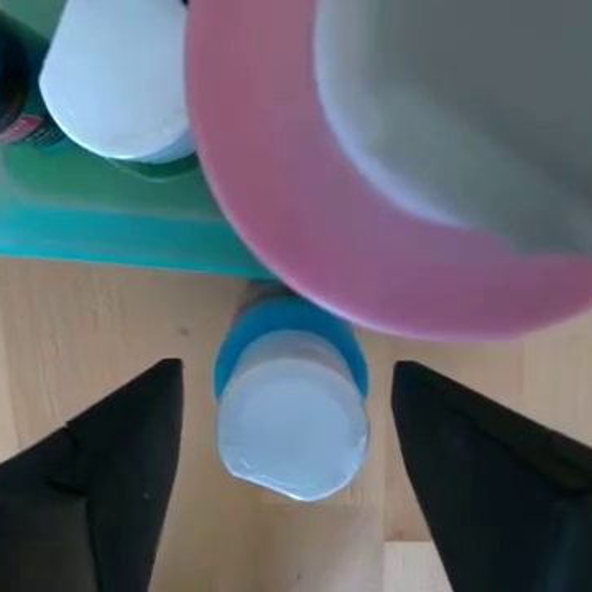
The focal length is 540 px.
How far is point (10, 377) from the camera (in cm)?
20.2
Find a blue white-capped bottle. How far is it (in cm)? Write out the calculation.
Position in the image: (286, 431)
Edges: (216, 395), (367, 395)
Span in pixels = 367 - 216 = 151 px
True span ≈ 2.6 cm
Distance = focal length · true span / span in pixels = 540 · 2.6 / 151 = 9.3 cm
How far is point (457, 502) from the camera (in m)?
0.081
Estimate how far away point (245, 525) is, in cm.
20.6
